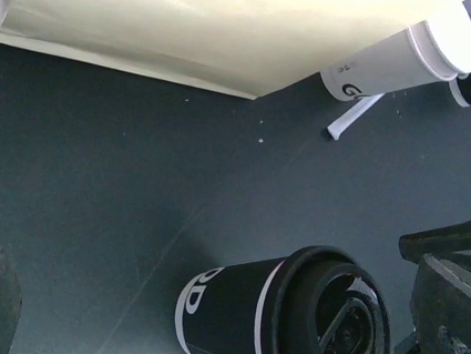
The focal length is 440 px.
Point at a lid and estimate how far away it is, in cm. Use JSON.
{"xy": [450, 28], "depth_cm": 37.7}
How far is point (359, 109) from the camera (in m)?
0.482
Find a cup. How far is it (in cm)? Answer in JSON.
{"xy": [297, 322], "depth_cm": 20.4}
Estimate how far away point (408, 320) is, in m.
0.449
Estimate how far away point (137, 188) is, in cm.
30.1
